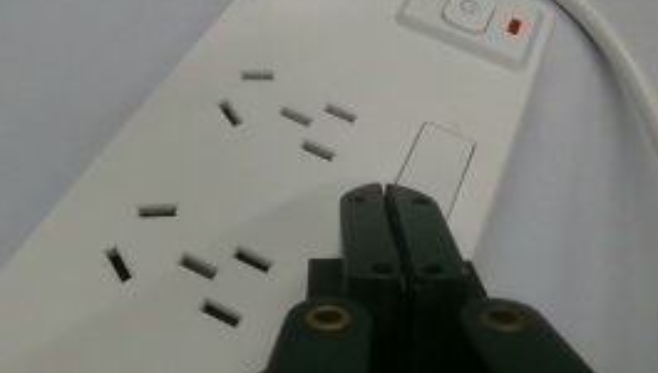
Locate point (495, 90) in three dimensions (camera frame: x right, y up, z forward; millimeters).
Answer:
(44, 25, 143)

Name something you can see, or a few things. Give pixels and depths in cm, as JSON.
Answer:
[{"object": "red light", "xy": [515, 28], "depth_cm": 15.4}, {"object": "power strip", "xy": [212, 187], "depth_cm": 11.9}]

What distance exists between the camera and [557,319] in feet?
0.45

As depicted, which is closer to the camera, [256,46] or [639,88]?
[256,46]

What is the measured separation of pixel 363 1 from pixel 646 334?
118mm

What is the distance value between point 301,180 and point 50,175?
0.07 m

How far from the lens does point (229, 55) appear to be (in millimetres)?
141

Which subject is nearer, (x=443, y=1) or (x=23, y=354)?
(x=23, y=354)

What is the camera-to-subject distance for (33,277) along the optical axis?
10.5 cm

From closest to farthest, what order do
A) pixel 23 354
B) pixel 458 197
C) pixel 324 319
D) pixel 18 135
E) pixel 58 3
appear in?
pixel 324 319
pixel 23 354
pixel 458 197
pixel 18 135
pixel 58 3

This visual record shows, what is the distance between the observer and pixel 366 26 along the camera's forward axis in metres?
0.15

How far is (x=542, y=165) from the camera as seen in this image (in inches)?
6.40

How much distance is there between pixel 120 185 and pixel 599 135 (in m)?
0.14

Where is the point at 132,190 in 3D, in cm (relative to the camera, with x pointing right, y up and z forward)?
(-4.3, -0.1, 11.7)

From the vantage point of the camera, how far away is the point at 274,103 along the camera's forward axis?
13.4 cm

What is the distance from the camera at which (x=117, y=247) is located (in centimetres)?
11.0

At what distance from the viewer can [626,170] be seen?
6.47 inches

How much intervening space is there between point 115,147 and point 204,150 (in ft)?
0.07
